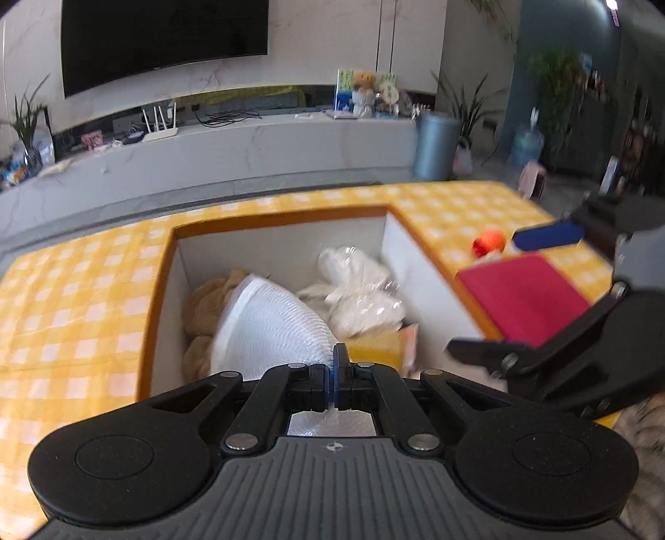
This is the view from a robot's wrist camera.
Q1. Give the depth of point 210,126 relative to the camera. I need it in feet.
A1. 4.5 feet.

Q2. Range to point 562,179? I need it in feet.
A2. 7.0 feet.

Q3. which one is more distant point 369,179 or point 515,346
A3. Point 369,179.

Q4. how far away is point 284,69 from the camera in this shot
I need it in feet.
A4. 4.6 feet.

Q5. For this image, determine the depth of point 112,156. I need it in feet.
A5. 3.9 feet.

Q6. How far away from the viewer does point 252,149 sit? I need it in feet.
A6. 4.7 feet.

